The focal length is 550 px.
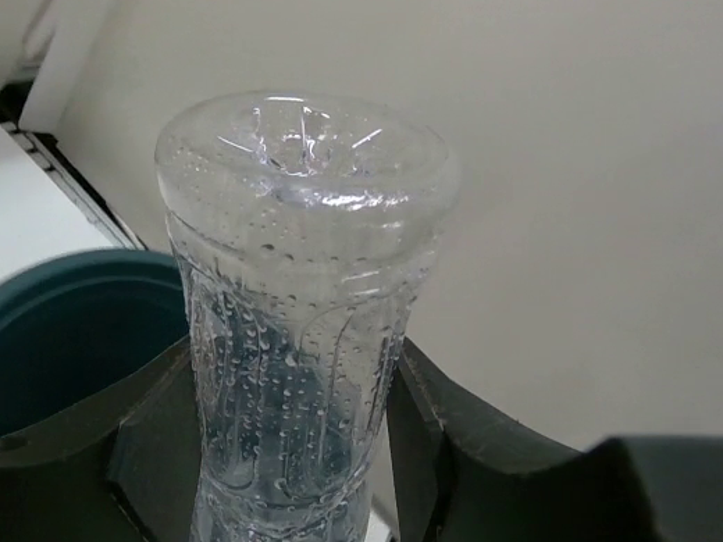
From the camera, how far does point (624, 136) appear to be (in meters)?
0.441

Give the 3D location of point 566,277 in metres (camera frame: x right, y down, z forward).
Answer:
(0.183, 0.006, 0.505)

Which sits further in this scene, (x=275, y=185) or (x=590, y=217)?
(x=590, y=217)

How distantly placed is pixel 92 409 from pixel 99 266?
0.705 ft

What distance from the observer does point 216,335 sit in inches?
4.25

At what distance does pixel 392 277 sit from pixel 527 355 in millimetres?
482

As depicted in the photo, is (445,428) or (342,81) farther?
(342,81)

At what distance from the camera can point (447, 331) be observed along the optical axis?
1.889 ft

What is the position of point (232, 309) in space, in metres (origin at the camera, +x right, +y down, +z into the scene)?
(-0.025, 0.007, 0.103)

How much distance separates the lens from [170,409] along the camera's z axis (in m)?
0.101

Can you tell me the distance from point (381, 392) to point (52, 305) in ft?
0.713

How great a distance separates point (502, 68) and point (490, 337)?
0.253 meters

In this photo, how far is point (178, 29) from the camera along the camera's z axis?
546 millimetres

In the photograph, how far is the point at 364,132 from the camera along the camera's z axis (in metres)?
0.133

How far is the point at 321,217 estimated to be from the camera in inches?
3.99

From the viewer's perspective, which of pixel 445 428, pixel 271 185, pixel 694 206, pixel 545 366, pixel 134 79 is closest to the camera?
pixel 445 428

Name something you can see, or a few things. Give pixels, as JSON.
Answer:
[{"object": "long clear bottle", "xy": [299, 363]}]

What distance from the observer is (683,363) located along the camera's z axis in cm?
49.5
